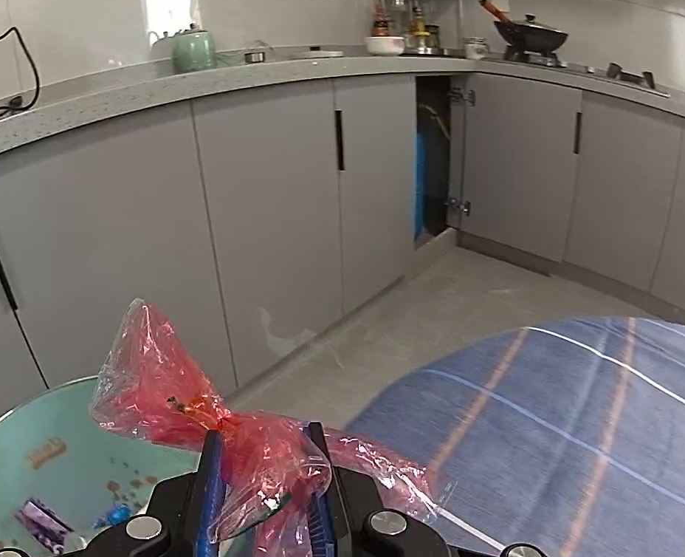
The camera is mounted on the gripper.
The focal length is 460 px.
(1) closer one? pixel <581, 74> / pixel <561, 26>
Solution: Looking at pixel <581, 74> and pixel <561, 26>, what sits nearer the lens is pixel <581, 74>.
(2) Pixel <122, 233> and the red wrapper seen at <264, 456>: distance, in cm?
Solution: Between pixel <122, 233> and the red wrapper seen at <264, 456>, the distance is 69 centimetres.
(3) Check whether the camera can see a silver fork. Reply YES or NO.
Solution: NO.
